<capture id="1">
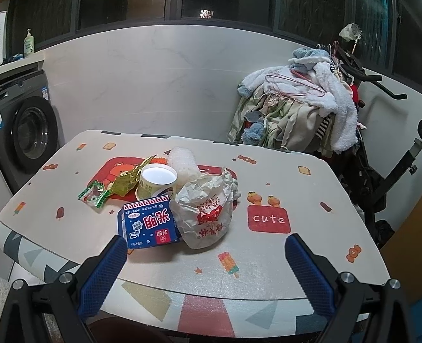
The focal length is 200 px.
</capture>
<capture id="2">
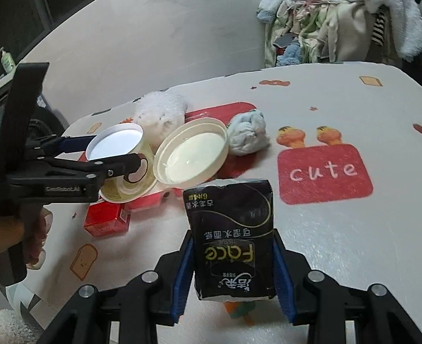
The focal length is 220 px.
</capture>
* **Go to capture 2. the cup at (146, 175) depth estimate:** 22 cm
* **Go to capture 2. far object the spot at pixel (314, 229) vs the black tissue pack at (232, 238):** The spot at pixel (314, 229)
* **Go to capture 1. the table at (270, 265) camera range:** 31 cm
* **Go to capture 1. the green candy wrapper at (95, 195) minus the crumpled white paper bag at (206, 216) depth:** 10 cm
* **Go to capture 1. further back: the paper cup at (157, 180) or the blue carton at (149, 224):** The paper cup
